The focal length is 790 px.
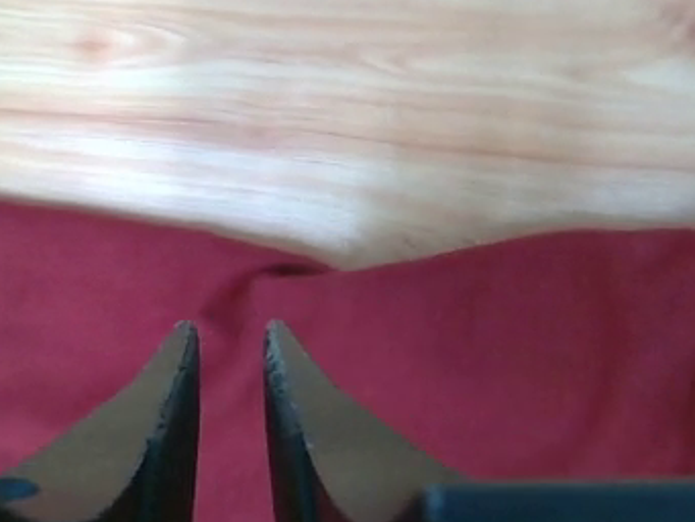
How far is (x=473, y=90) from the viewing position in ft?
0.635

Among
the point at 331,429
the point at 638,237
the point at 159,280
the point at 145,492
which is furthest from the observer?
the point at 159,280

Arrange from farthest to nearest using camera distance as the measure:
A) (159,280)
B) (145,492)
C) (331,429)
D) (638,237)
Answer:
(159,280) > (638,237) > (331,429) > (145,492)

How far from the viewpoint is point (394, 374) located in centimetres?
20.2

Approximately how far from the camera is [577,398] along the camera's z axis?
0.195 m

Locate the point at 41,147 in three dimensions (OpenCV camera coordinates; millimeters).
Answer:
(-88, -33, 218)

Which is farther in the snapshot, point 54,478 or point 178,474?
point 178,474

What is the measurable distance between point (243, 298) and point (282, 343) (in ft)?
0.245

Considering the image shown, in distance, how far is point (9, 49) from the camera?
0.706 feet

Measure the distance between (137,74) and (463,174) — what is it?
0.298 feet

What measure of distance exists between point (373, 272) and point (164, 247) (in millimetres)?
58

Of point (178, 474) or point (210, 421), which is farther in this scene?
point (210, 421)

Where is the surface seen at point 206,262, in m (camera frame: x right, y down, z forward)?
(-0.038, 0.000, 0.209)

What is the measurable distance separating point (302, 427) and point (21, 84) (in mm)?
167

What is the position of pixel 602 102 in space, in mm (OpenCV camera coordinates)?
(58, -36, 189)

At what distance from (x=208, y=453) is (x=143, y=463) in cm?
14.1

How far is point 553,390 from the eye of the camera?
19.6cm

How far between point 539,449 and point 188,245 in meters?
0.102

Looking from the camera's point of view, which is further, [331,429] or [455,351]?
[455,351]

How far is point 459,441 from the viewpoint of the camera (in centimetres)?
20.3

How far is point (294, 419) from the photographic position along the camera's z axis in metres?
0.098

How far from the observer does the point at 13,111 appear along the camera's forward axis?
0.218m

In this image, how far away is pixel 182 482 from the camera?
10.9 centimetres
